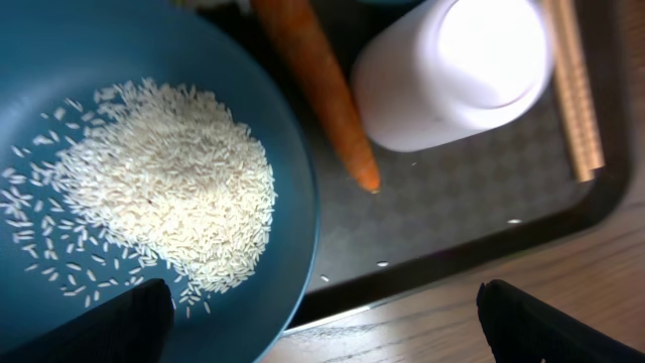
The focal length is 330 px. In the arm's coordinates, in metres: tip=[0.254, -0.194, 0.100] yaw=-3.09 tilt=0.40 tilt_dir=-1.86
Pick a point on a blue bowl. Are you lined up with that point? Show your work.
Blue bowl: at (82, 44)
Where the gripper would land: (303, 238)
Offset right in the picture ≈ -0.113 m
Offset up in the picture ≈ 0.098 m
Picture right, in the arm's axes = (cos(yaw), sin(yaw)) = (cos(-3.09), sin(-3.09)) = (-0.999, -0.052)
Picture up, in the arm's axes = (-sin(yaw), cos(yaw)) = (0.052, -0.999)
Move = offset right × picture right + offset up × picture up = -0.113 × (-0.999, -0.052) + 0.098 × (0.052, -0.999) = (0.118, -0.092) m
New position = tip + move = (0.254, -0.194) + (0.118, -0.092) = (0.372, -0.286) m
Distance to move = √(0.118² + (-0.092)²) = 0.150 m
Lined up (within 0.02 m)? 0.150 ≥ 0.02, so no
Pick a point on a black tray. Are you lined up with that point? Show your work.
Black tray: at (426, 255)
Where the gripper would land: (303, 238)
Offset right in the picture ≈ 0.086 m
Offset up in the picture ≈ -0.023 m
Picture right, in the arm's axes = (cos(yaw), sin(yaw)) = (cos(-3.09), sin(-3.09)) = (-0.999, -0.052)
Picture up, in the arm's axes = (-sin(yaw), cos(yaw)) = (0.052, -0.999)
Move = offset right × picture right + offset up × picture up = 0.086 × (-0.999, -0.052) + (-0.023) × (0.052, -0.999) = (-0.087, 0.019) m
New position = tip + move = (0.254, -0.194) + (-0.087, 0.019) = (0.167, -0.175) m
Distance to move = √((-0.087)² + 0.019²) = 0.089 m
Lined up (within 0.02 m)? 0.089 ≥ 0.02, so no
